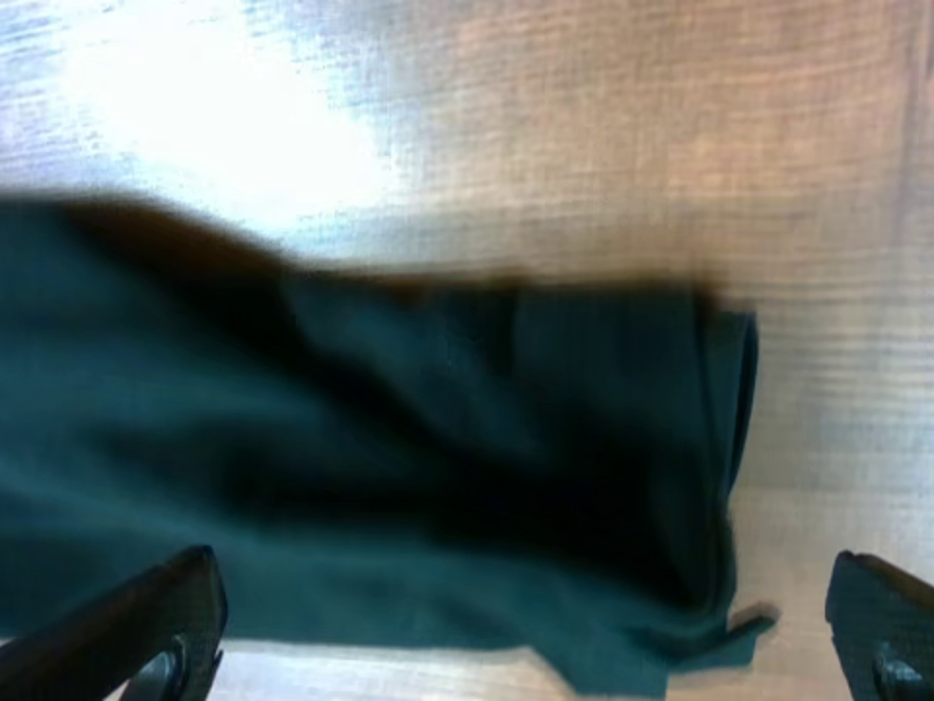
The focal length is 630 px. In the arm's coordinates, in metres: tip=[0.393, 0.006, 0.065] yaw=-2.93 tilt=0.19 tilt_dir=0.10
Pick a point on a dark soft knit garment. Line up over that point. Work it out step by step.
Dark soft knit garment: pixel (442, 460)
Where the gripper would land: (592, 379)
Offset right in the image: about -0.041 m
Offset up in the image: about -0.028 m
Image right, in the arm's axes = (cos(yaw), sin(yaw)) = (cos(-2.93), sin(-2.93)) = (-0.978, -0.210)
Image up, in the arm's axes = (-sin(yaw), cos(yaw)) = (0.210, -0.978)
Move = offset right * image right + offset up * image up = -0.041 * (-0.978, -0.210) + (-0.028) * (0.210, -0.978) = (0.034, 0.036) m
Target = tip + move = (0.393, 0.006) + (0.034, 0.036) = (0.427, 0.042) m
Distance to move = sqrt(0.034^2 + 0.036^2) = 0.050 m
Lined up before the move (within 0.02 m)? 0.050 >= 0.02, so no
